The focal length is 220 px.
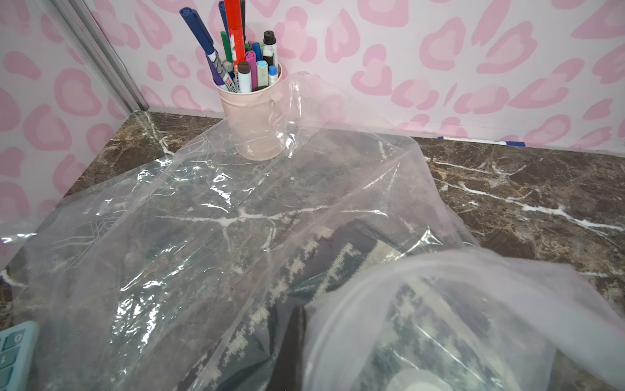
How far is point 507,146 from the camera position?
1.257 feet

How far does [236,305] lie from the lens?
0.25 m

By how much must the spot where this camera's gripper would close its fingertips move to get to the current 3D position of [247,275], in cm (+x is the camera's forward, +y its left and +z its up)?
(17.2, 7.1, -4.2)

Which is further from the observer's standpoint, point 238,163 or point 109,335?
point 238,163

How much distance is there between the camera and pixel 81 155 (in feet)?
1.28

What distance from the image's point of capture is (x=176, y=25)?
346 mm

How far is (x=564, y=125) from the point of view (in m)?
0.38

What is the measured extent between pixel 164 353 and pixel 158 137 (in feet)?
1.07

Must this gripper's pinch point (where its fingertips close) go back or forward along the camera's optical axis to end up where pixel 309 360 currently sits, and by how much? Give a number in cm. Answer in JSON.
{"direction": "back", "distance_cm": 2.9}

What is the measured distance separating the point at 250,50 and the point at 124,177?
0.896ft

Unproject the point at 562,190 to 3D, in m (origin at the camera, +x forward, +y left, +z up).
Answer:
(0.333, -0.392, 0.007)

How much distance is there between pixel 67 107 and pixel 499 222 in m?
0.69

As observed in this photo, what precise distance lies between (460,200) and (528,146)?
19.3 cm

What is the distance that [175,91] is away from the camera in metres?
0.44

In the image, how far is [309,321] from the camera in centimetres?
8.5

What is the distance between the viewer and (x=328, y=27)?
12.66 inches

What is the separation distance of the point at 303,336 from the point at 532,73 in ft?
1.56

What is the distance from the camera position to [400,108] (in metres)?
0.40

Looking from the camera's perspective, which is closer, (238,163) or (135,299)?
(135,299)

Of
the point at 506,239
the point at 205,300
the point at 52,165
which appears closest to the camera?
the point at 205,300

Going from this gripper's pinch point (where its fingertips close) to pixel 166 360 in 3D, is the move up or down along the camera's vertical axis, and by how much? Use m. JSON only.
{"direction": "down", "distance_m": 0.108}

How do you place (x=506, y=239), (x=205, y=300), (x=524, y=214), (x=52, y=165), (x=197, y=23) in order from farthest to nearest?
(x=52, y=165) → (x=524, y=214) → (x=506, y=239) → (x=205, y=300) → (x=197, y=23)

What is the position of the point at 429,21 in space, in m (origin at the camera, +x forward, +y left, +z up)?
(0.299, -0.170, 0.223)

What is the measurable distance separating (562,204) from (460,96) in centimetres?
20.9

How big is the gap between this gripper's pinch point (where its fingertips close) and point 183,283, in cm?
22.9

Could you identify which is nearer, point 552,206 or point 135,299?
point 135,299

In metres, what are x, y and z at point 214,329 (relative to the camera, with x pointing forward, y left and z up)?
(0.238, 0.099, -0.137)
